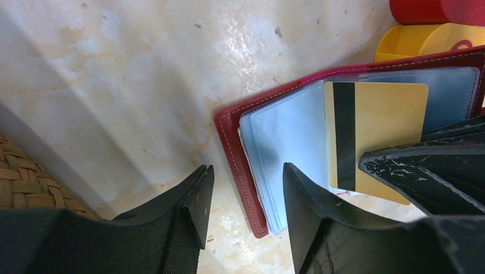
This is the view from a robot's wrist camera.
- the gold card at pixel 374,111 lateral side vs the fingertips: right
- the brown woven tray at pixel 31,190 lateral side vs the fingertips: left
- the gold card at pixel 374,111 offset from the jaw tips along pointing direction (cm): 2.4
